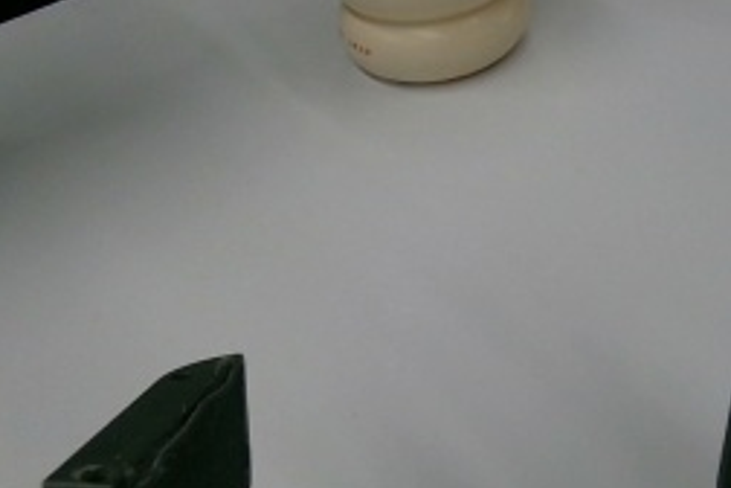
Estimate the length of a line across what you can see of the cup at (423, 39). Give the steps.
Real span ≈ 8.9 cm
Edge pixels: (346, 39), (520, 39)
Span in pixels = 520 - 346 = 174 px
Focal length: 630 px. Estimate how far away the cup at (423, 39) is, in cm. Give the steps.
Distance from the camera = focal length · real span / span in pixels = 630 · 8.9 / 174 = 32.2 cm
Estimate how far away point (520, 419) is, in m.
0.204
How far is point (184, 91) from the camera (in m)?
0.365
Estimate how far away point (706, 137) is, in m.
0.274
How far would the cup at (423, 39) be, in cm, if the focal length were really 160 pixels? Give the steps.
Distance from the camera = focal length · real span / span in pixels = 160 · 8.9 / 174 = 8.2 cm
